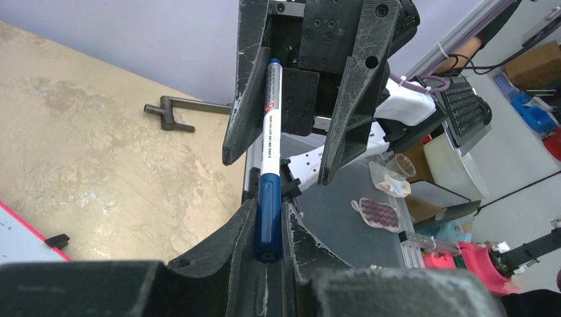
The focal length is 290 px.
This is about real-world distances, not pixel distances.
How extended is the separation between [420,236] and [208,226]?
65.2 cm

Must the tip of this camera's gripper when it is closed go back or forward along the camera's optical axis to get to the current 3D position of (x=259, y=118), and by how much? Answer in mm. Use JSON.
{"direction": "forward", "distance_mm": 37}

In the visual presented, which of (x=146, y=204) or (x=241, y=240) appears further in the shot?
(x=146, y=204)

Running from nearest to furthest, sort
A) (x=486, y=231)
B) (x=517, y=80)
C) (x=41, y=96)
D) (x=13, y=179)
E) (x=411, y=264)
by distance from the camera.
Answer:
(x=13, y=179)
(x=41, y=96)
(x=411, y=264)
(x=486, y=231)
(x=517, y=80)

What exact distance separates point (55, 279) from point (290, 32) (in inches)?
7.65

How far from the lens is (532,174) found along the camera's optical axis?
2.100 metres

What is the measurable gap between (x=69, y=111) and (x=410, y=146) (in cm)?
67.5

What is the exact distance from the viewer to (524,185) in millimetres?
2117

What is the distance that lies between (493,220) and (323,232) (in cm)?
216.4

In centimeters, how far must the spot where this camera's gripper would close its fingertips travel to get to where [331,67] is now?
10.5

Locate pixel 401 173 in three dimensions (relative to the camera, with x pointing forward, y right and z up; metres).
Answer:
(0.948, 0.389, -0.042)

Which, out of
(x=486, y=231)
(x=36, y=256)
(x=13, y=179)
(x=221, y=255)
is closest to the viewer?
(x=221, y=255)

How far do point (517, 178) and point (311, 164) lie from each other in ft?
7.812

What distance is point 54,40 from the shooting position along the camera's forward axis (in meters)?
0.635

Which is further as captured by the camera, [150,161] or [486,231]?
[486,231]

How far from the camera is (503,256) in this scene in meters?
0.902

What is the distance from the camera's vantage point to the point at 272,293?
558mm

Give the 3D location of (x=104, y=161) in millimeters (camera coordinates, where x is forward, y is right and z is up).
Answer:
(539, -345, -1)

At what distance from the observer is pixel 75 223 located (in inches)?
18.05

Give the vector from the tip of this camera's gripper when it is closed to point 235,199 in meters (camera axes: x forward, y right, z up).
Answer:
(0.495, -0.105, -0.064)

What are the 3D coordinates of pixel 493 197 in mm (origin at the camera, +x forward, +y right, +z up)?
(2261, 1680, -292)

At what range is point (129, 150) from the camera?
577mm

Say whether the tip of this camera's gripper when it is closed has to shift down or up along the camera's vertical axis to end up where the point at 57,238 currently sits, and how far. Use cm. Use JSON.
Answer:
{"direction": "down", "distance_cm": 8.9}

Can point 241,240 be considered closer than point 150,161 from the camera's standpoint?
Yes

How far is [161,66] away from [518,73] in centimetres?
284.5

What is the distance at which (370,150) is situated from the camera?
537mm

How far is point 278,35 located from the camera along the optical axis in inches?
7.65
